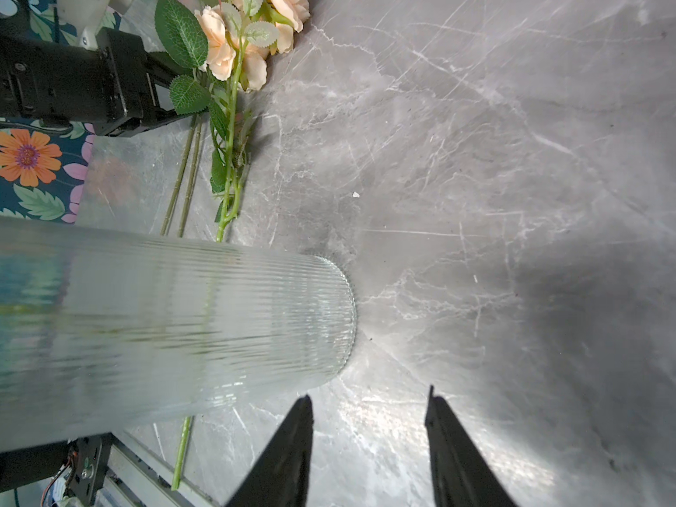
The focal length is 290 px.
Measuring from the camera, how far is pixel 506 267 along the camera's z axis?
14.6cm

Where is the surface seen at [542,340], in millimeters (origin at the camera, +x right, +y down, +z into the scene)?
(98, 39, 132)

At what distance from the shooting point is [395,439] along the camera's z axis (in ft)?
0.557

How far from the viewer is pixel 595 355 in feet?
0.392

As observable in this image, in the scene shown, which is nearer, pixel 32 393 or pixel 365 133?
pixel 32 393

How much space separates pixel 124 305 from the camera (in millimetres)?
120

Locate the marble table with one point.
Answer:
[565, 173]

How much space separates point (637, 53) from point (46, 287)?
0.847 feet

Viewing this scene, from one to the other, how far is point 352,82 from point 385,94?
0.123 feet

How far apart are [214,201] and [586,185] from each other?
319 mm

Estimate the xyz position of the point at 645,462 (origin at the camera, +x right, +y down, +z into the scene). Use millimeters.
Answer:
(121, 77, 106)

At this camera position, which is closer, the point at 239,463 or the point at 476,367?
the point at 476,367

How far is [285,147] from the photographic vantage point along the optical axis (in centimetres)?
26.9

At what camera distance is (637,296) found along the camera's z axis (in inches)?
4.45

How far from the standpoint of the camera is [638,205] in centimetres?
11.6

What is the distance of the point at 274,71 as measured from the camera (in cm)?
29.6

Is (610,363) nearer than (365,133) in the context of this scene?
Yes

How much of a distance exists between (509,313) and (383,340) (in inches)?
2.92

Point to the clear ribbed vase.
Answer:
[156,326]
